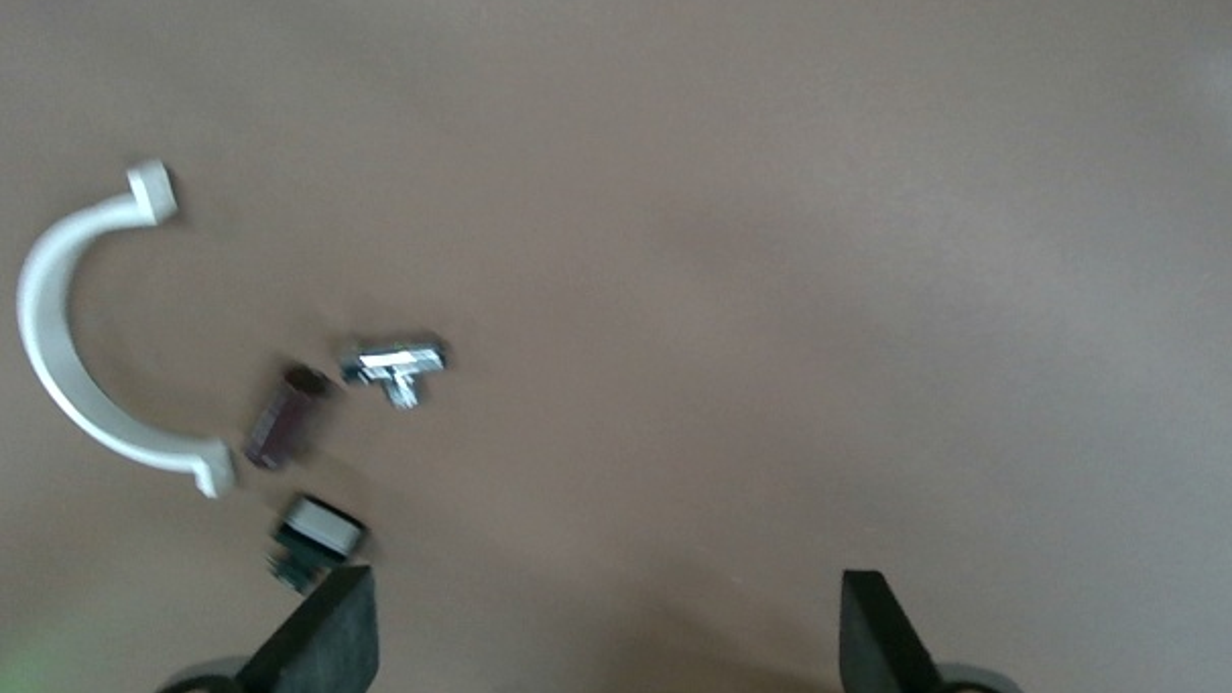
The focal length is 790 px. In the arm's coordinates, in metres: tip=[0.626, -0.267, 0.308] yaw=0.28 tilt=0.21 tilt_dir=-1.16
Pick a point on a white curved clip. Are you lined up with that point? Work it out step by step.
White curved clip: at (151, 204)
Spot straight below the gripper: (623, 266)
Error right in the image ≈ -0.255 m
Error up in the image ≈ 0.047 m
Image right, in the arm's axes = (cos(yaw), sin(yaw)) = (cos(0.28), sin(0.28)) = (0.961, 0.276)
Image up, in the arm's axes = (-sin(yaw), cos(yaw)) = (-0.276, 0.961)
Move = error right × image right + error up × image up = -0.255 × (0.961, 0.276) + 0.047 × (-0.276, 0.961) = (-0.258, -0.025) m
New position = tip + move = (0.626, -0.267) + (-0.258, -0.025) = (0.368, -0.292) m
Distance to move = √((-0.258)² + (-0.025)²) = 0.259 m
Lined up (within 0.02 m)? 0.259 ≥ 0.02, so no
